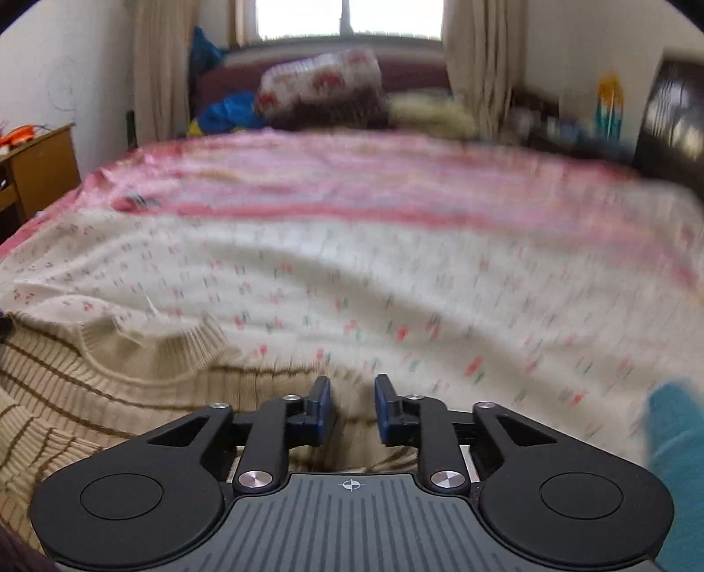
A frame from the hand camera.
- Tell me the distance from the viewpoint to point (379,90).
(A) 0.24m
(B) 1.30m
(C) 0.74m
(D) 0.43m
- B
- From where this photo was taken, how far away is point (343,45)?
(A) 4.80m
(B) 2.78m
(C) 1.61m
- C
- Can you estimate how far point (225,434) is from point (569,417)?
(A) 0.46m
(B) 0.97m
(C) 0.22m
(D) 2.04m
- C
- From where the camera stands, is point (115,149) or point (569,417) closer?
(A) point (115,149)
(B) point (569,417)
- B
- Distance of point (248,71) from the lens?
(A) 0.99m
(B) 0.60m
(C) 1.61m
- C
- Would point (225,434) be farther from the viewpoint than point (455,396)?
(A) Yes
(B) No
- B
